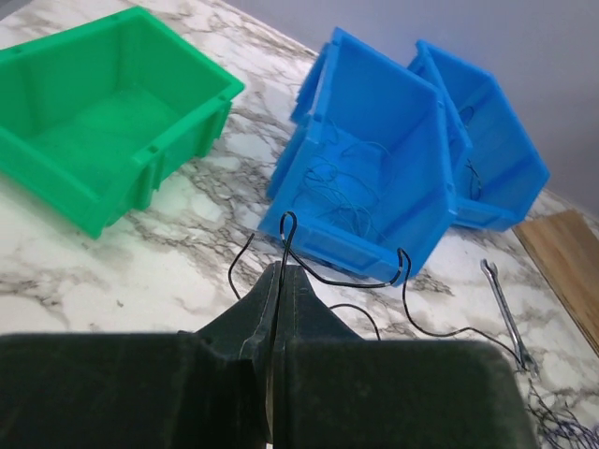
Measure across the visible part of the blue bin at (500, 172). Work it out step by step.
Physical size ≈ 25.2 cm
Edge pixels: (460, 59), (510, 226)
Apparent size = sqrt((510 - 460)^2 + (226 - 59)^2) = 174 px
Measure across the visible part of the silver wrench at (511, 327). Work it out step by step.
Physical size ≈ 14.6 cm
Edge pixels: (483, 259), (531, 373)
Apparent size = sqrt((531 - 483)^2 + (373 - 259)^2) = 124 px
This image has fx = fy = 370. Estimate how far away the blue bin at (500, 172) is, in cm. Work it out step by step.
Depth = focal length * physical size / apparent size = 370 * 25.2 / 174 = 53.6 cm
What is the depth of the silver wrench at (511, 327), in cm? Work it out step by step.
Depth = focal length * physical size / apparent size = 370 * 14.6 / 124 = 43.6 cm
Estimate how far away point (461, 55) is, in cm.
55.7
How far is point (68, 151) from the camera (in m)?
0.310
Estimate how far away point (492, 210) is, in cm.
46.3
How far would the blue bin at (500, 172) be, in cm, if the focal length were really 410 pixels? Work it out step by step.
Depth = focal length * physical size / apparent size = 410 * 25.2 / 174 = 59.4 cm
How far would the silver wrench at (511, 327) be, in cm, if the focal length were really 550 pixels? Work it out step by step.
Depth = focal length * physical size / apparent size = 550 * 14.6 / 124 = 64.8 cm
